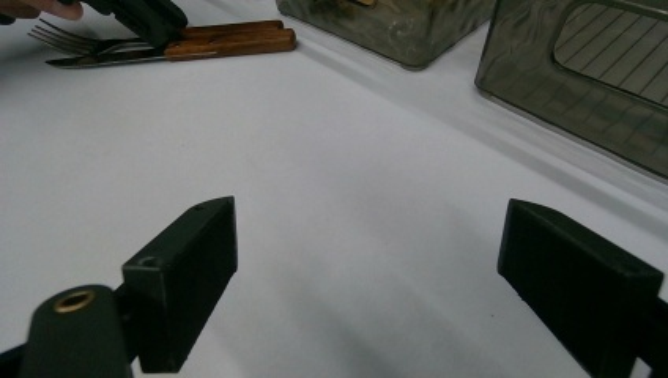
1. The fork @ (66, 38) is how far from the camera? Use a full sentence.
The fork @ (66, 38) appears at a camera distance of 29.7 centimeters.
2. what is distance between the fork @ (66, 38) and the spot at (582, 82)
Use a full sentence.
The distance from the fork @ (66, 38) to the spot at (582, 82) is 38.3 centimeters.
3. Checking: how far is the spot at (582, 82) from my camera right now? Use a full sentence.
In this image, the depth of the spot at (582, 82) is roughly 15.2 centimeters.
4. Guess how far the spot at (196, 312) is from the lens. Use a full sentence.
The spot at (196, 312) lies at roughly 7.2 centimeters from the camera.
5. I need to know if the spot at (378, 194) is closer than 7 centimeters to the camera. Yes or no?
no
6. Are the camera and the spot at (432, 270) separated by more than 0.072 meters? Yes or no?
yes
